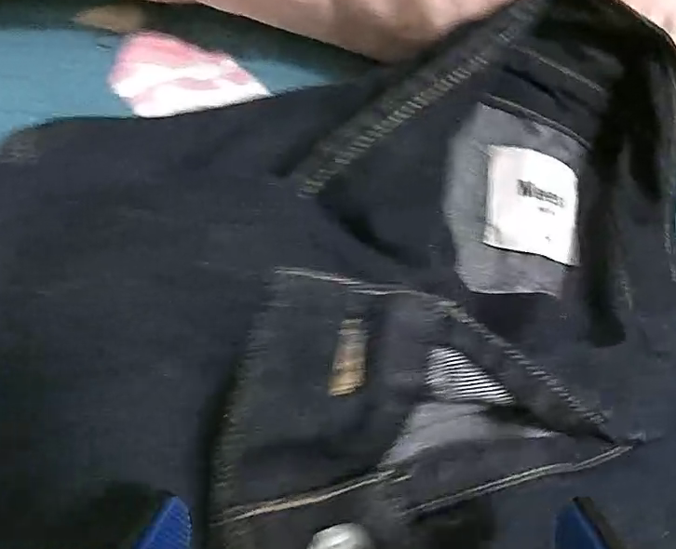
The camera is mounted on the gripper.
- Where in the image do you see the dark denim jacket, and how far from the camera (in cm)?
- (x=392, y=348), 15 centimeters
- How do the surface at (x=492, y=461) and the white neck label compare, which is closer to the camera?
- I'd say the surface at (x=492, y=461).
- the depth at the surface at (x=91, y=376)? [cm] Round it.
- That's 15 centimeters.
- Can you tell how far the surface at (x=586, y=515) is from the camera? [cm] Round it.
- I'd say 9 centimeters.
